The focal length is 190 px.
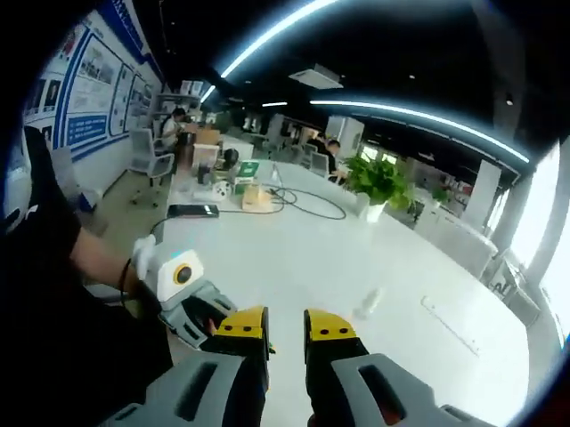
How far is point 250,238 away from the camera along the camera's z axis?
50.2cm

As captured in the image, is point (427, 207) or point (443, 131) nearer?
point (427, 207)

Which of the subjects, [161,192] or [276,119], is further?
[276,119]

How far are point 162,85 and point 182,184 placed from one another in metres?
5.574

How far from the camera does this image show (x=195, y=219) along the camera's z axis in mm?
506

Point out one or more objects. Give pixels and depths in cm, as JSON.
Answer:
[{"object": "white desk", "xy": [294, 249], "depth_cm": 51.4}, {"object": "potted plant", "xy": [378, 182], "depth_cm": 75.5}]

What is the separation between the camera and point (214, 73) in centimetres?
375.9

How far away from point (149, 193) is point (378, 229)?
109.97 inches

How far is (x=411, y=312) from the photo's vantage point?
37.3 centimetres

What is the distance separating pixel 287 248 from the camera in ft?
1.680

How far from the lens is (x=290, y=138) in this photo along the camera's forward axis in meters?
5.305

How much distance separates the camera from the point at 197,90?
156.89 inches

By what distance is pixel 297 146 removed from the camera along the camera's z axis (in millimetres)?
5329

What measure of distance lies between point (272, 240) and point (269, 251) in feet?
0.182

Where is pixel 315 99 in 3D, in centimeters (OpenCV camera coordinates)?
(60.2, -335.3, 445.8)

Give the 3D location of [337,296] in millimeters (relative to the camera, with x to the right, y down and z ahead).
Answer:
(97, 170, 387)

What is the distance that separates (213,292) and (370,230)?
744 mm

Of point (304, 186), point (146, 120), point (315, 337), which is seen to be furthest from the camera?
point (146, 120)
